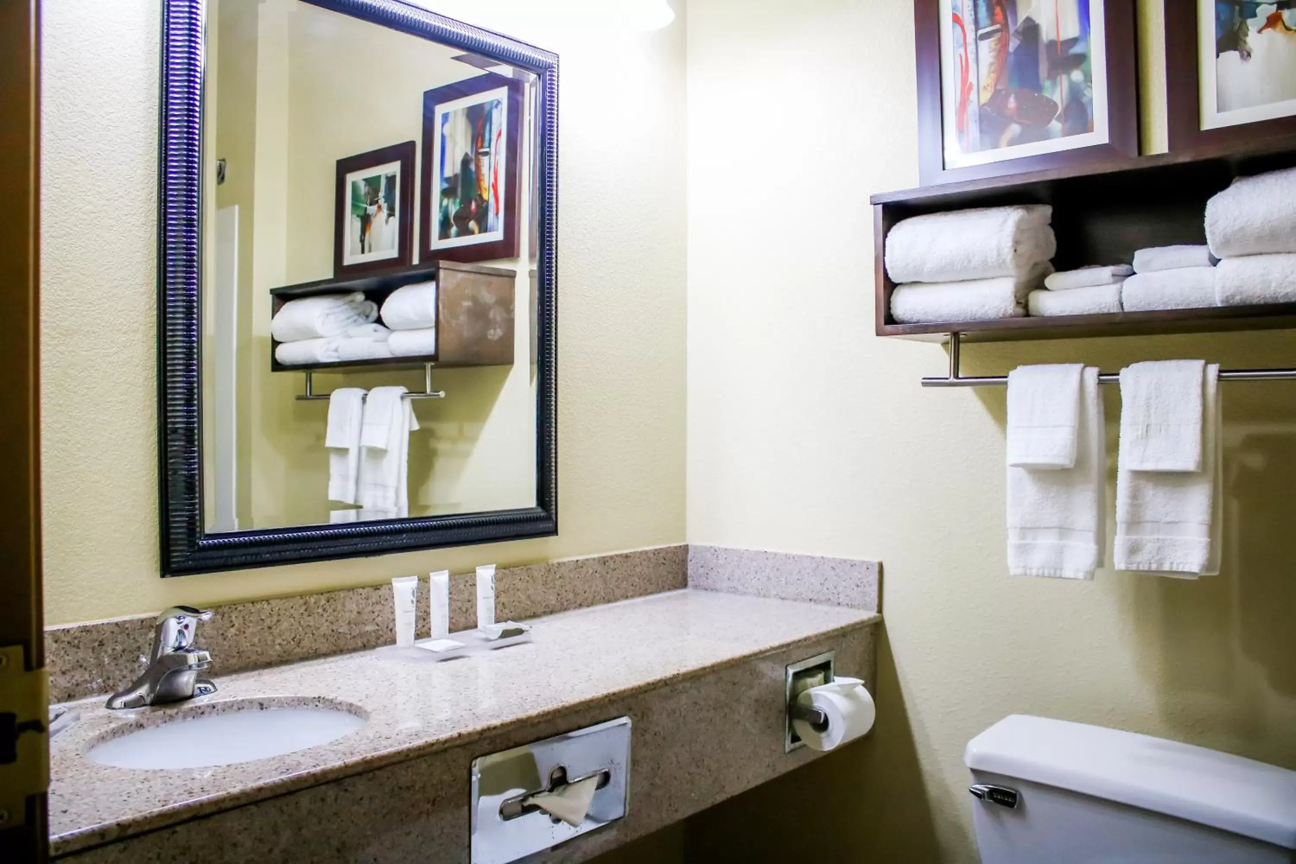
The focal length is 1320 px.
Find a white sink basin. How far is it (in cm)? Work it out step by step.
Location: (227, 737)
Edge pixels: (87, 755), (364, 722)
Apparent size = √((364 − 87)² + (755 − 722)²) = 279 px
Physical size ≈ 41.5 cm
Distance = focal length × physical size ÷ apparent size = 1320 × 41.5 ÷ 279 = 196.3 cm
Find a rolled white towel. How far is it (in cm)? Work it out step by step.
Location: (970, 244)
Edge pixels: (885, 255), (1053, 233)
Apparent size = √((1053 − 885)² + (255 − 233)²) = 169 px
Physical size ≈ 28.4 cm
Distance = focal length × physical size ÷ apparent size = 1320 × 28.4 ÷ 169 = 221.8 cm
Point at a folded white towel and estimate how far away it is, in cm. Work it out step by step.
Location: (1174, 506)
Edge pixels: (1151, 571), (1218, 367)
Apparent size = √((1218 − 1151)² + (571 − 367)²) = 215 px
Physical size ≈ 33.2 cm
Distance = focal length × physical size ÷ apparent size = 1320 × 33.2 ÷ 215 = 203.8 cm
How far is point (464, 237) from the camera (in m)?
2.459
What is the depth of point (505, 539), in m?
2.527
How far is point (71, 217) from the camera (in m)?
1.958
